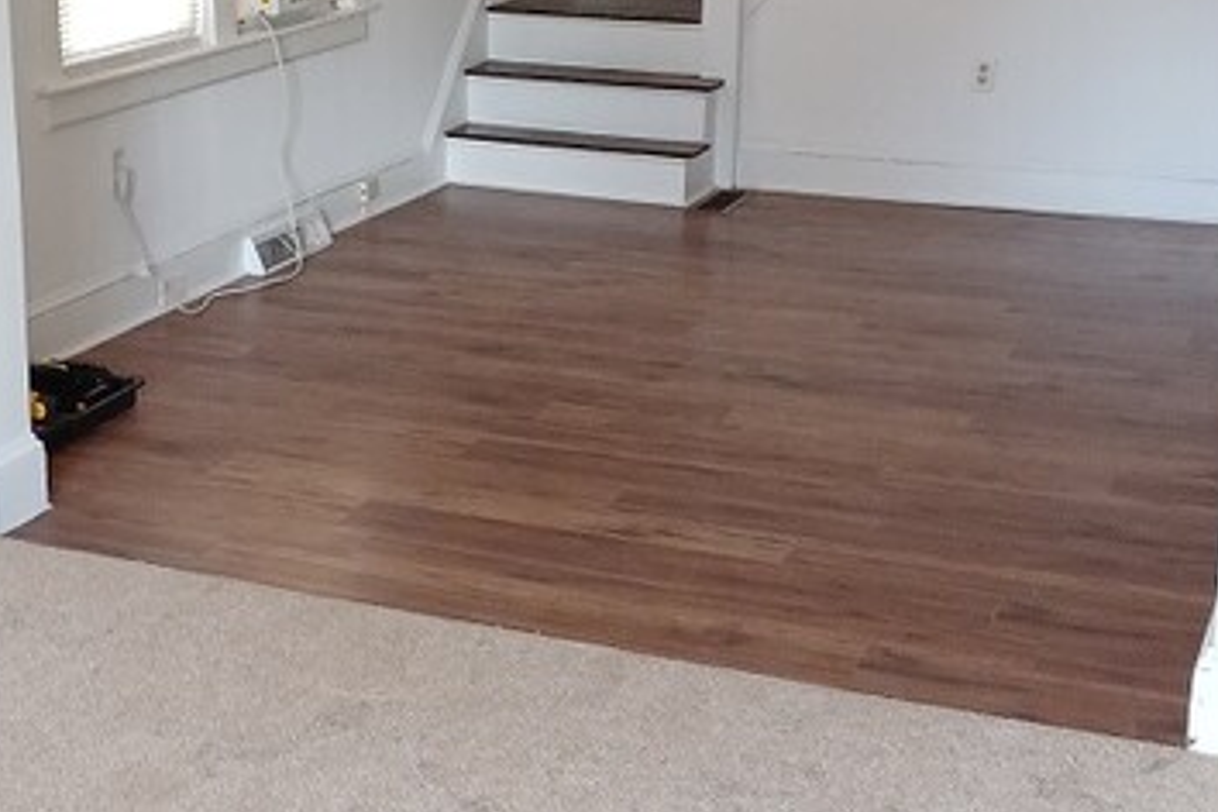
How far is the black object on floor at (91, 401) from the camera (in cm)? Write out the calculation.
Endpoints: (29, 391), (141, 391)
Real size ≈ 26.0 cm
Apparent size = 141 - 29 = 112 px
Focal length ≈ 2080 px
Distance from the camera = focal length · real size / apparent size = 2080 · 26.0 / 112 = 482.9 cm
